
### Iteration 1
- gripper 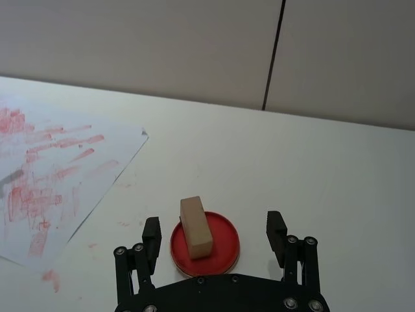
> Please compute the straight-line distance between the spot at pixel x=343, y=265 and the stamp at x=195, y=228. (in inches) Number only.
5.4
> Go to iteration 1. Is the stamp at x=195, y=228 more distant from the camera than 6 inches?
yep
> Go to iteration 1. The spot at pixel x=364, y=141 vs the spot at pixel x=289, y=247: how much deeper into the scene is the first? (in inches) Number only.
7.9

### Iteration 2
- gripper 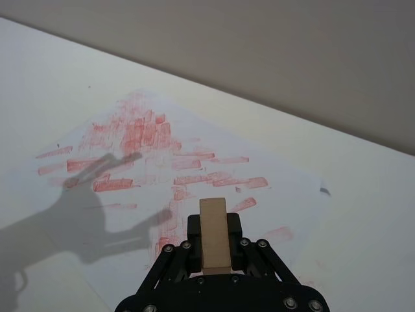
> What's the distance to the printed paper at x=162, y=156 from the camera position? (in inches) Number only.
11.5
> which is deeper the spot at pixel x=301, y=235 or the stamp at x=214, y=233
spot at pixel x=301, y=235
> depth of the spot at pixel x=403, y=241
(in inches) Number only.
8.6

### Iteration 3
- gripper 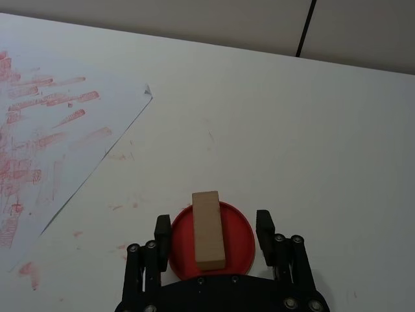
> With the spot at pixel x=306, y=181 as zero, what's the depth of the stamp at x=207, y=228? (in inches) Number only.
-1.8
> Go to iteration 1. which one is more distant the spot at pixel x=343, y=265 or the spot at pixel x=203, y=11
spot at pixel x=203, y=11
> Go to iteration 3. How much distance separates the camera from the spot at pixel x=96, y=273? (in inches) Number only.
7.2
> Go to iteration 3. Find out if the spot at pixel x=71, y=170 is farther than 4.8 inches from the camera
yep
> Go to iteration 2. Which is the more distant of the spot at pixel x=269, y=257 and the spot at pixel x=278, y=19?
spot at pixel x=278, y=19
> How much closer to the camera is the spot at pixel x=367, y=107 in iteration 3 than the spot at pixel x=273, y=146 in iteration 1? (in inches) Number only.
3.2
